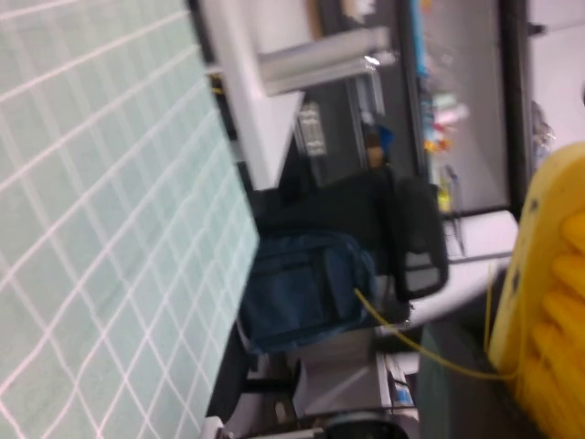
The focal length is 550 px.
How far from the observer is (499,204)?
1735 mm

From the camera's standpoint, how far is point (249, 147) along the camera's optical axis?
2.683ft

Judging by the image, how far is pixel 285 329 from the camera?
1.222m

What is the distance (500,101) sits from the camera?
1.650 meters

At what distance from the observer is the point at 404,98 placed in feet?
5.418

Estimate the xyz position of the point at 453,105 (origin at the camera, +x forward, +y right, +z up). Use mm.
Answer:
(1674, 496, 366)

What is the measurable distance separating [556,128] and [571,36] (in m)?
0.267

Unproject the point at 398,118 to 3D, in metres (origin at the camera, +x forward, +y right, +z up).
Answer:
(1.666, 0.328, 0.327)

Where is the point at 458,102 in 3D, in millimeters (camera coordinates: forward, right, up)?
(1665, 507, 372)

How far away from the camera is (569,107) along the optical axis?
65.95 inches

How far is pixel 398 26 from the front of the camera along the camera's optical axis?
62.78 inches

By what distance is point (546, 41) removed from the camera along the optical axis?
162.1cm

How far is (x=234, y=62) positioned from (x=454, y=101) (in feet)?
3.492

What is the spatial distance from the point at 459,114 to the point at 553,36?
339mm

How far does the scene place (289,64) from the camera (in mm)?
852

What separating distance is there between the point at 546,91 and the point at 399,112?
1.443 ft
